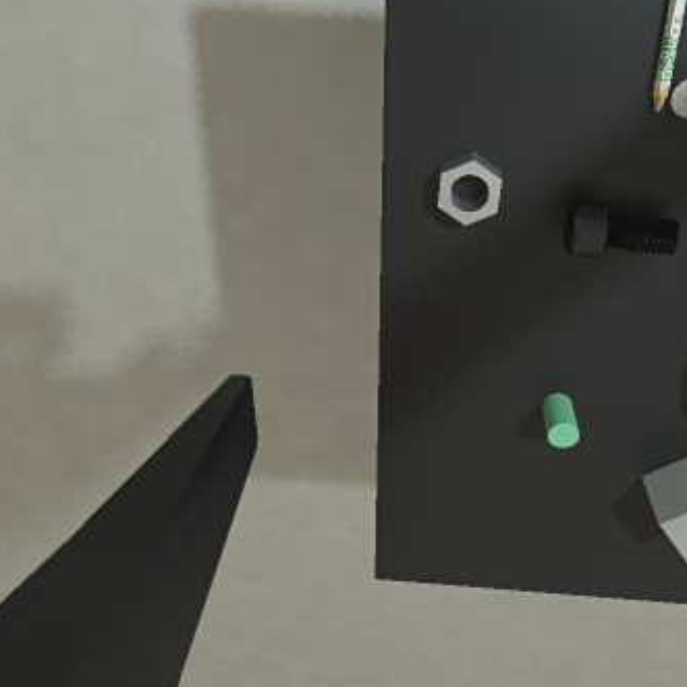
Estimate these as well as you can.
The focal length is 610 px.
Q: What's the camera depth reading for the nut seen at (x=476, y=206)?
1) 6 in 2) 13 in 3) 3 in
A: 2) 13 in
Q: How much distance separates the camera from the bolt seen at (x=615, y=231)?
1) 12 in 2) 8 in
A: 1) 12 in
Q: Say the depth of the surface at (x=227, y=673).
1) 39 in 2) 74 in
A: 2) 74 in
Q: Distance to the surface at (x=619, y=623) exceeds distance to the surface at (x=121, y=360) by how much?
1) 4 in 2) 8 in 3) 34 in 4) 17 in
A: 2) 8 in
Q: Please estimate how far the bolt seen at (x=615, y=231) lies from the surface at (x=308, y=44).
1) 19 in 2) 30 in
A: 2) 30 in
